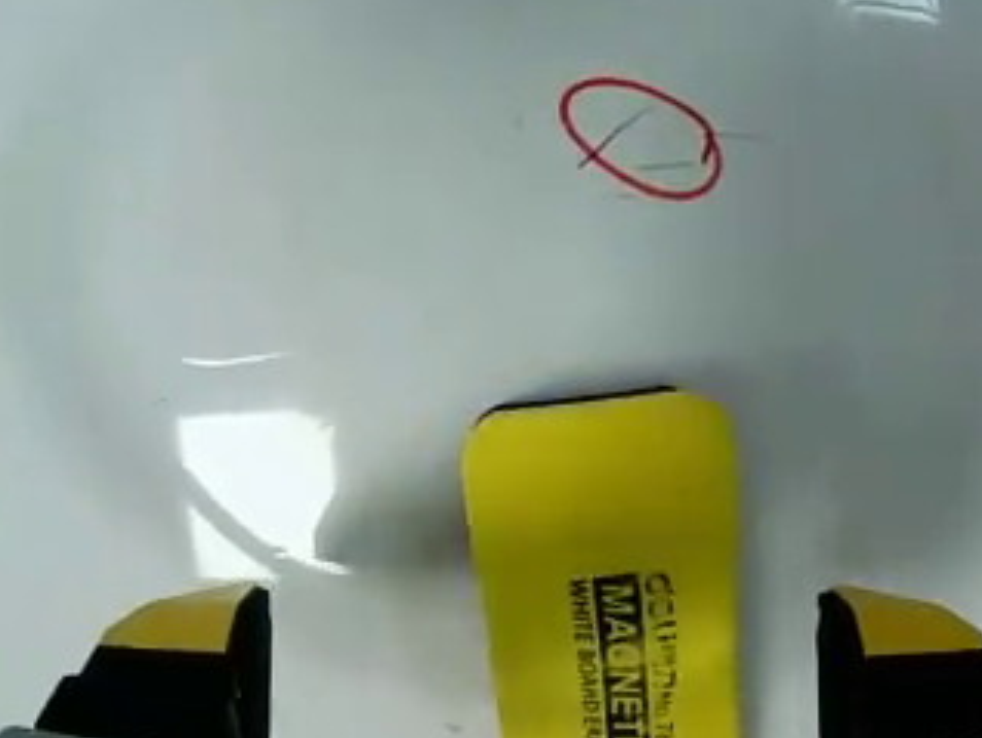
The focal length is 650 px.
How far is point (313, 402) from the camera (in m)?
0.139
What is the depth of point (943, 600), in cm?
13.7
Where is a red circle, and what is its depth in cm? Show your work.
Pixel: (622, 84)
Opposite edges: (562, 97), (719, 175)
Size in pixels = √((719 − 562)² + (175 − 97)²) = 175 px
Physical size ≈ 4.1 cm
Depth = focal length × physical size / size in pixels = 650 × 4.1 / 175 = 15.2 cm
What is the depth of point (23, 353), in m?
0.137
